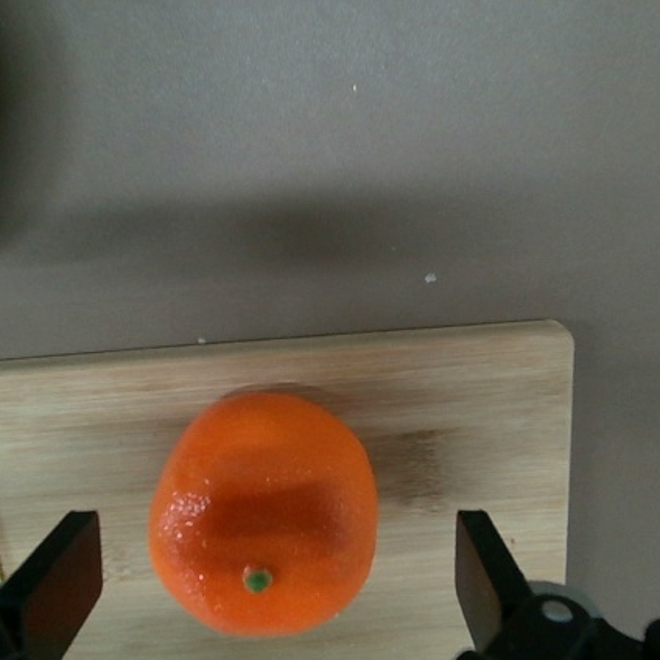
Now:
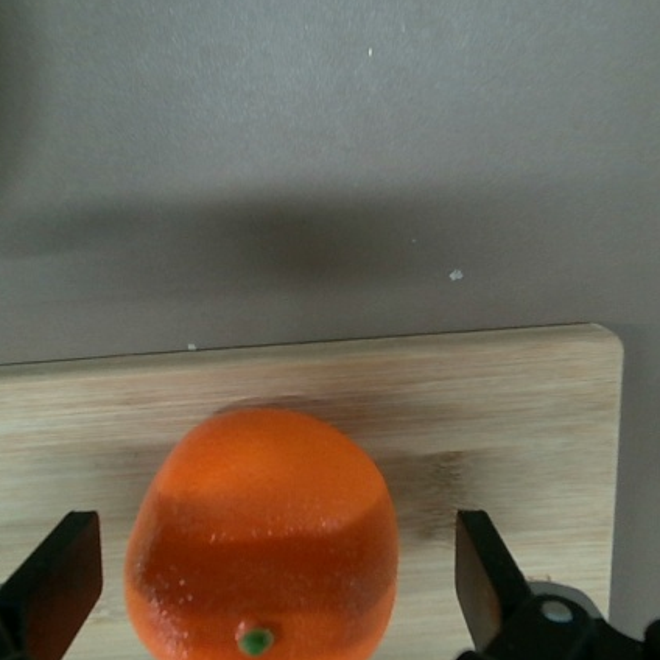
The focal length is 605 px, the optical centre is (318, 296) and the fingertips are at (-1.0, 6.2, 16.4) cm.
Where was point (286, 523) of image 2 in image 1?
[283, 485]
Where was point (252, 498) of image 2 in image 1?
[255, 466]
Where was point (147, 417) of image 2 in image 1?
[164, 402]
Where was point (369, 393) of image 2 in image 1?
[355, 380]
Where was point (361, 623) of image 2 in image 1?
[345, 568]
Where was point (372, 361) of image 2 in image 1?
[358, 353]
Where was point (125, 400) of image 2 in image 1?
[145, 387]
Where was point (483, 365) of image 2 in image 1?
[453, 355]
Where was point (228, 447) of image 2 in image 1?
[234, 425]
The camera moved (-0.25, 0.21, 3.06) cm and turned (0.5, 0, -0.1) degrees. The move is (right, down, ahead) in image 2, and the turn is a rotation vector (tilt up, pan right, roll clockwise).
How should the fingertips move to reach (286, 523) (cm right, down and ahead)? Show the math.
In image 1: (283, 485)
Lens distortion: small
With the camera's turn undone = (283, 485) rotated by (-0.5, 0, 0.1) degrees = (283, 491)
Parallax in y = 491 - 523 = -32 px
Pixels from centre = 491 - 296 = 195 px
Depth = (focal length · move down - pixels from centre · move ahead) / parallax = (605 · 0.21 - 195 · 3.06) / (-32) = (127.05 - 596.7) / (-32) = -469.65 / (-32) = 14.7 cm
Right of the camera = (x - centre x) · depth / focal length = (286 - 318) · 14.7 / 605 = -0.8 cm
Down from the camera = (y - centre y) · depth / focal length = (523 - 296) · 14.7 / 605 = 5.5 cm
Offset = (right, down, depth) - fingertips = (-0.8, 5.5, 14.7) - (-1.0, 6.2, 16.4) = (0.2, -0.7, -1.7) cm
If I closed now, would that point be between the fingertips? yes
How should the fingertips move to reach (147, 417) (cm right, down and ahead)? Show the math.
In image 1: (164, 402)
Lens distortion: small
With the camera's turn undone = (164, 402) rotated by (-0.5, 0, 0.1) degrees = (164, 407)
Parallax in x = 164 - 147 = 17 px
Pixels from centre = 164 - 318 = -154 px
Depth = (focal length · move right - pixels from centre · move ahead) / parallax = (605 · (-0.25) - (-154) · 3.06) / 17 = (-151.25 - (-471.24)) / 17 = 319.99 / 17 = 18.8 cm
Right of the camera = (x - centre x) · depth / focal length = (147 - 318) · 18.8 / 605 = -5.3 cm
Down from the camera = (y - centre y) · depth / focal length = (417 - 296) · 18.8 / 605 = 3.8 cm
Offset = (right, down, depth) - fingertips = (-5.3, 3.8, 18.8) - (-1.0, 6.2, 16.4) = (-4.3, -2.4, 2.4) cm
If I closed now, would that point be between the fingertips? no
